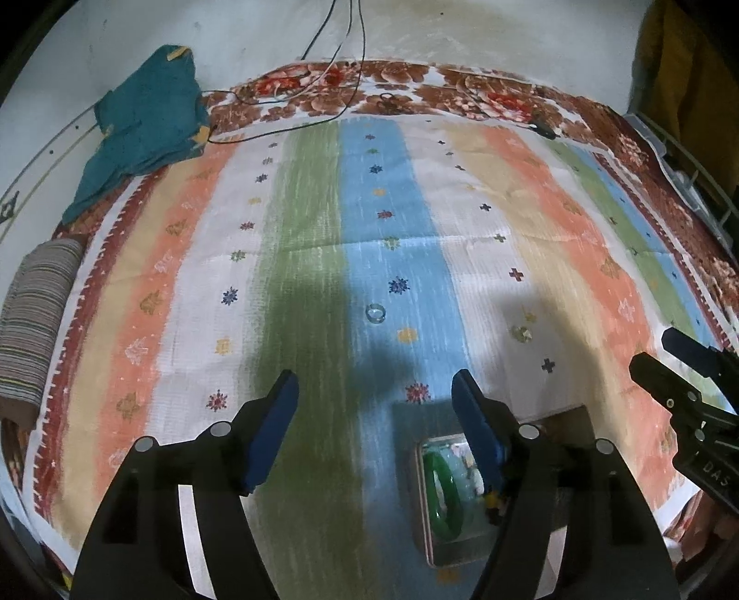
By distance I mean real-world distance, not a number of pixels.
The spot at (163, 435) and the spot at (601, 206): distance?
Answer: 77.6 centimeters.
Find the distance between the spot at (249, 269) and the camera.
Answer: 30.6 centimeters.
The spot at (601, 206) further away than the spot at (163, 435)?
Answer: Yes.
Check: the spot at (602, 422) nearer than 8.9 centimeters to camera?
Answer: No.
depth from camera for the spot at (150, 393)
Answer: 22.0 centimeters.
